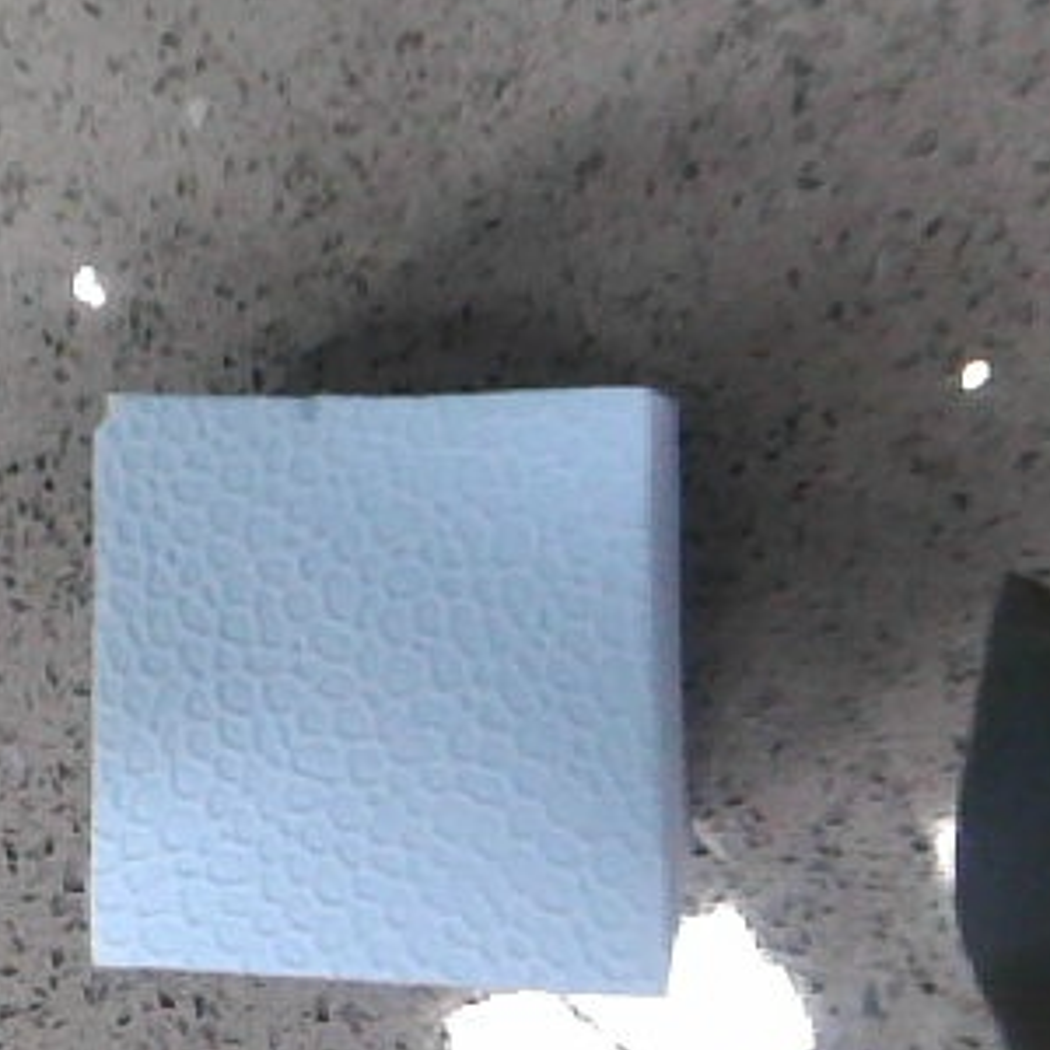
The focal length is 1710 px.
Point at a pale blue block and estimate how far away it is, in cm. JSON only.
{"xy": [390, 747], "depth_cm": 17.4}
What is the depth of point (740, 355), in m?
0.228
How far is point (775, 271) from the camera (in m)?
0.228
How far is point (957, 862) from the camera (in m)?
0.106
